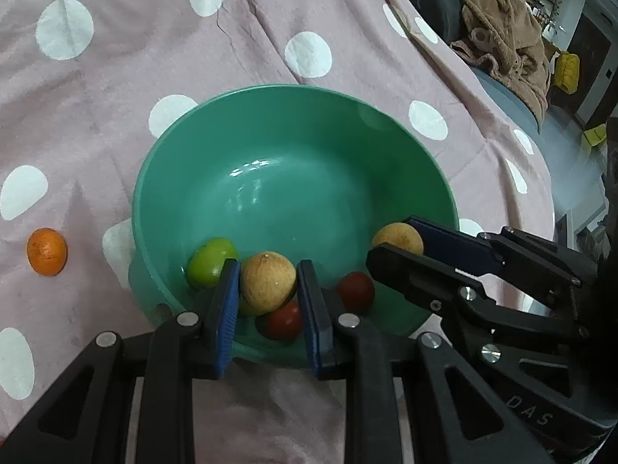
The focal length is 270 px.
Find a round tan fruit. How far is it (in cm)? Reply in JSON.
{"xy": [267, 273], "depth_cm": 10.4}
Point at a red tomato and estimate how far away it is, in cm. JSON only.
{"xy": [356, 286], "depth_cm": 16.9}
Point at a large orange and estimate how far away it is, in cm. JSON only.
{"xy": [47, 250], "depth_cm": 16.2}
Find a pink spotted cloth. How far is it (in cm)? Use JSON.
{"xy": [94, 23], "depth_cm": 19.6}
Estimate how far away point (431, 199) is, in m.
0.171
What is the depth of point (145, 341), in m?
0.069
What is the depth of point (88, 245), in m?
0.177
